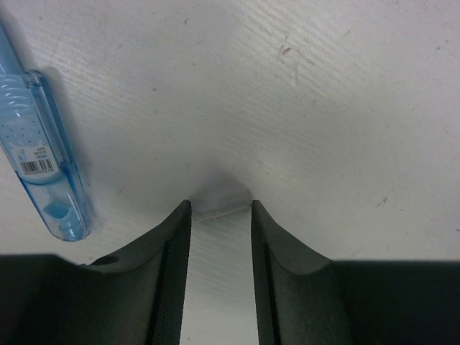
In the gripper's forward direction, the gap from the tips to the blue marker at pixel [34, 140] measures 0.9cm.
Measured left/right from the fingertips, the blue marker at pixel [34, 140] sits 7.6cm to the left.
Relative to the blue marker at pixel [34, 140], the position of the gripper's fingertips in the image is lower.
